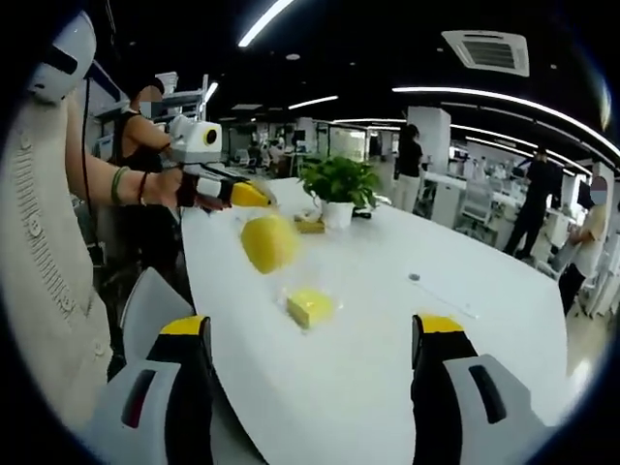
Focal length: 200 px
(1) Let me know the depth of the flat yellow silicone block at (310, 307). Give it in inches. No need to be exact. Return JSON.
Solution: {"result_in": 17}
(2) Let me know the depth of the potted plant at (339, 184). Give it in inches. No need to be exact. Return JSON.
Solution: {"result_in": 31}
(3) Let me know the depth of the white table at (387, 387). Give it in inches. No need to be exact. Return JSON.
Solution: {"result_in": 11}
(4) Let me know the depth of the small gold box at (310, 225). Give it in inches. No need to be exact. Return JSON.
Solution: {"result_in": 34}
